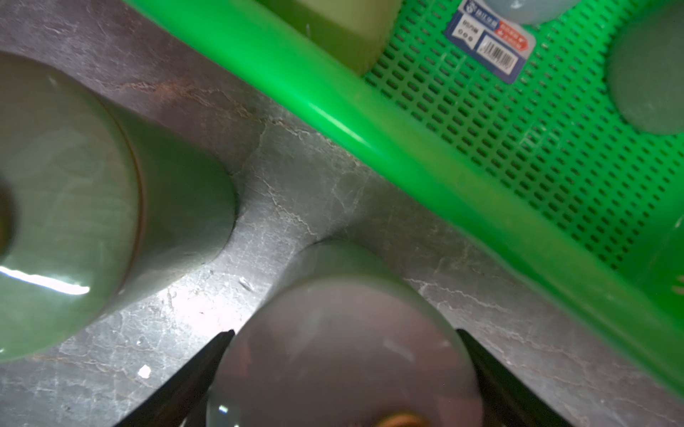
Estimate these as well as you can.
Coming at the green canister at x=66, y=207 from the side opposite the grey canister at x=343, y=351: is that the left or right in the camera image?
Answer:
left
Measuring horizontal pixel position from the image's left edge, is the grey canister at x=343, y=351 nearer to that edge than the green canister at x=66, y=207?
Answer:
no
With y pointing up, when moving the mouse from the grey canister at x=343, y=351 to the green canister at x=66, y=207, is the vertical offset negative or positive?
Answer:
positive
